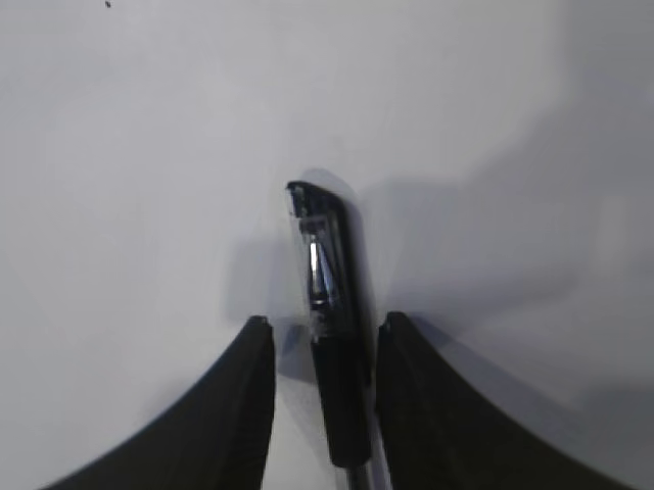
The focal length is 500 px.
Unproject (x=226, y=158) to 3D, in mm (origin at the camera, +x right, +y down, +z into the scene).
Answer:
(-25, -16, 123)

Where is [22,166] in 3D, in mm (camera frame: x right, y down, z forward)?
(-81, -16, 134)

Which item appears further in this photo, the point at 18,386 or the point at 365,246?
the point at 18,386

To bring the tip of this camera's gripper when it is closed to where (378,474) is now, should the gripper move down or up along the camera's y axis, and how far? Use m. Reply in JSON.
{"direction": "down", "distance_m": 0.035}

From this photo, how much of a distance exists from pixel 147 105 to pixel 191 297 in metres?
0.05

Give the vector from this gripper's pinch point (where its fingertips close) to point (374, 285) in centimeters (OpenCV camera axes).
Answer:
(1.2, -1.1, -0.2)

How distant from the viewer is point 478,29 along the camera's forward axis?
109mm

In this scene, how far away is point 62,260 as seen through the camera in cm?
13.5

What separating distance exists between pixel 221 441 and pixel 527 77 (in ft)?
0.30

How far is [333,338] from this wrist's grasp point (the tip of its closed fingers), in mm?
6

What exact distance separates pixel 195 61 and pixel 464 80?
0.209 feet

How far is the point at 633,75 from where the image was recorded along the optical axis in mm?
104

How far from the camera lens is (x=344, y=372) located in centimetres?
11.6

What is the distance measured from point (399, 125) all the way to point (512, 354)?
0.06 m

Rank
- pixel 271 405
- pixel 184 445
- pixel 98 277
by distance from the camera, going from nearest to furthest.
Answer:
1. pixel 184 445
2. pixel 271 405
3. pixel 98 277

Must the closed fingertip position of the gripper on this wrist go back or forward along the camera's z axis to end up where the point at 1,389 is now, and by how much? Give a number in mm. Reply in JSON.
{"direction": "forward", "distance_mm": 22}

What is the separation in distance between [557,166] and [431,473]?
0.230 ft

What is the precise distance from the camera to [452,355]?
11.7 centimetres

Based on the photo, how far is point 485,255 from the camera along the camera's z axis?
0.11 metres

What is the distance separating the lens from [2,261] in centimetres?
13.8

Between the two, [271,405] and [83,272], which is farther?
[83,272]

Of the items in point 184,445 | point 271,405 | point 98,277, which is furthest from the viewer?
point 98,277

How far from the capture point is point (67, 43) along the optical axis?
0.421 feet

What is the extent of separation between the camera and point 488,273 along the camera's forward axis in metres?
0.11

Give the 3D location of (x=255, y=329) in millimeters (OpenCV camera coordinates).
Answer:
(-16, 22, 107)

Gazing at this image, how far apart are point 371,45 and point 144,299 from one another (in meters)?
0.09
